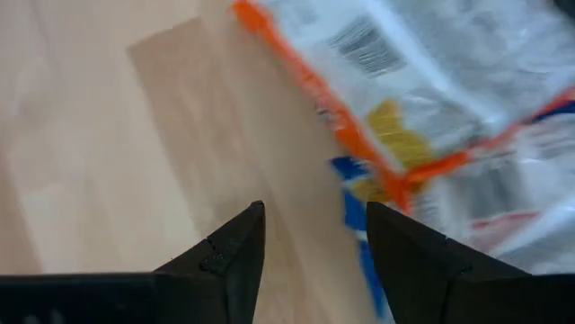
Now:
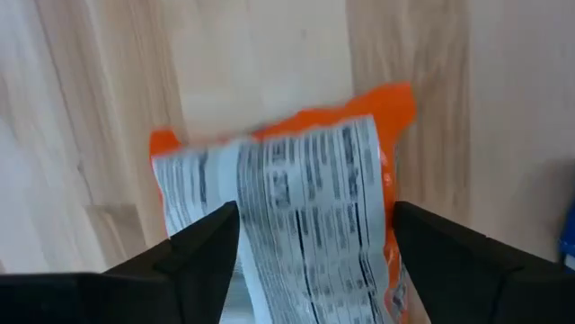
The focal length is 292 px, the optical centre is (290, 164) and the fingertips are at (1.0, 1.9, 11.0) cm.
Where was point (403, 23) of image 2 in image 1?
[188, 102]
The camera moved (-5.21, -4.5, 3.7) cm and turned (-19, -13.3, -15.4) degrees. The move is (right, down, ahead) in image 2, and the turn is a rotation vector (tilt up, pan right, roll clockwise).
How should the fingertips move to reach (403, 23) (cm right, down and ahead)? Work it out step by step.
In image 1: (188, 102)
Lens distortion: small
Corrected for the turn = (188, 102) rotated by (19, 13.3, 15.4) degrees = (285, -24)
Disparity in x = 285 − 403 = -118 px
Pixels from centre = 285 − 290 = -5 px
Depth = (focal length × move right − pixels from centre × move ahead) ÷ disparity = (292 × (-5.21) − (-5) × 3.7) ÷ (-118) = (-1521.32 − (-18.5)) ÷ (-118) = -1502.82 ÷ (-118) = 12.7 cm
Right of the camera = (x − centre x) × depth ÷ focal length = (403 − 290) × 12.7 ÷ 292 = 4.9 cm
Down from the camera = (y − centre y) × depth ÷ focal length = (23 − 164) × 12.7 ÷ 292 = -6.1 cm
Offset = (right, down, depth) − fingertips = (4.9, -6.1, 12.7) − (1.0, 1.9, 11.0) = (3.9, -8.0, 1.7) cm
Is that point where the fingertips would close? no
